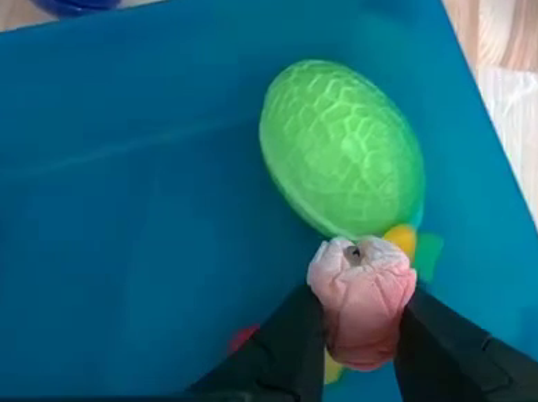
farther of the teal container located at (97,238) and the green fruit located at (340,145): the teal container
